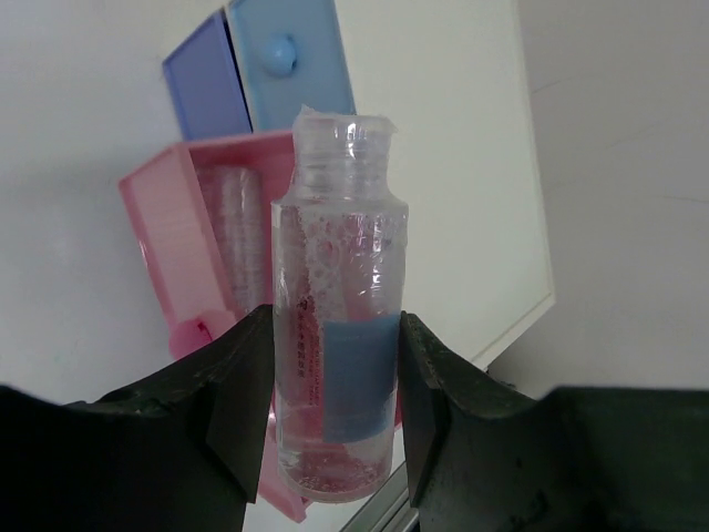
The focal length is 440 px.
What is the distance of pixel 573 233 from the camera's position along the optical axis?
1.561 ft

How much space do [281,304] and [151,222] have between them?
0.086 metres

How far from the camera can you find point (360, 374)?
0.425 ft

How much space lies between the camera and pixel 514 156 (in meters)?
0.283

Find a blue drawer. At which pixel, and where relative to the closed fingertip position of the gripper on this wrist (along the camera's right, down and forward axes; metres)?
[294,67], offset (-0.022, -0.112, 0.055)

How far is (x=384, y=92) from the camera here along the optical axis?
7.80 inches

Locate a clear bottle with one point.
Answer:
(338, 255)

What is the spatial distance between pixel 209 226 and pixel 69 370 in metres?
0.165

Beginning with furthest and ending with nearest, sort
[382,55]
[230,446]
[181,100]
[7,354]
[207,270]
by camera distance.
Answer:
[181,100] → [7,354] → [382,55] → [207,270] → [230,446]

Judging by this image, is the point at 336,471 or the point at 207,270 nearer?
the point at 336,471

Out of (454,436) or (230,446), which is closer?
(454,436)

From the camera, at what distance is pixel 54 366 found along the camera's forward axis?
0.242 meters

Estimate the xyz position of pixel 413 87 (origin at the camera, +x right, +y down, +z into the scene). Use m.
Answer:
(0.029, -0.090, 0.213)

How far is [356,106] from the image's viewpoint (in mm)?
186

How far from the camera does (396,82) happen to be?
0.204 m

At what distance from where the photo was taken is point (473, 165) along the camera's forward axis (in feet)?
0.822

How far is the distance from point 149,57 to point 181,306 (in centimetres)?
18.4

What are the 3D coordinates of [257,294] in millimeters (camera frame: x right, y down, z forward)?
(-46, 11, 206)

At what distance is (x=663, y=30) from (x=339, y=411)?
427mm
